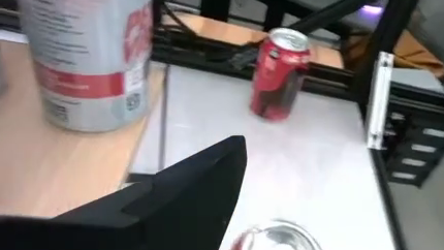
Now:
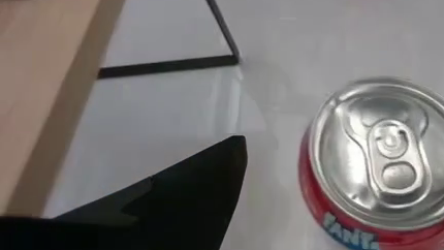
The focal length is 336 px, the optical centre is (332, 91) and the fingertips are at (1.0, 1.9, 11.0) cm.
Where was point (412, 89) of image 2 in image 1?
[298, 228]
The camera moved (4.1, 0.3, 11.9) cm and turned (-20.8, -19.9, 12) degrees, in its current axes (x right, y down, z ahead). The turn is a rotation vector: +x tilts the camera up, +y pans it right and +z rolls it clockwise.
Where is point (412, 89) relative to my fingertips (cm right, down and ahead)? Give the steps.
Match in image 1: (298, 228)
Lens distortion: small, but the shift is too small to rely on once the turn is undone
Depth ≈ 11.7 cm
Right of the camera = (x - centre x) * depth / focal length = (412 - 332) * 11.7 / 336 = 2.8 cm
Down from the camera = (y - centre y) * depth / focal length = (89 - 91) * 11.7 / 336 = -0.1 cm
From the fingertips = (right, down, depth) - fingertips = (2.8, -0.1, 11.7) - (1.0, 1.9, 11.0) = (1.8, -2.0, 0.7) cm
Between the fingers? maybe
